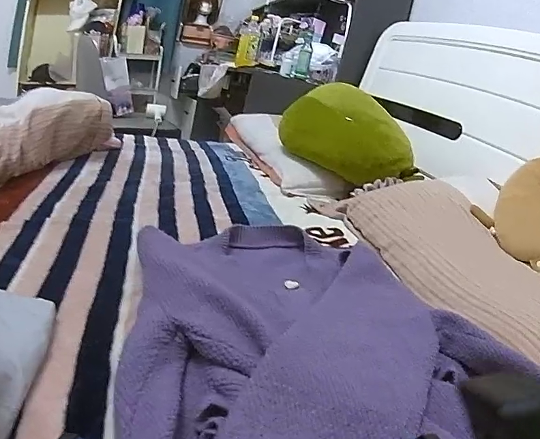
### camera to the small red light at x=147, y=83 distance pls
This photo doesn't show any small red light.

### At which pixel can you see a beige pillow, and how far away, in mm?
x=512, y=298, 520 mm

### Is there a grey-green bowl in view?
No

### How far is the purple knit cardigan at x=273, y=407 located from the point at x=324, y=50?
1743 mm

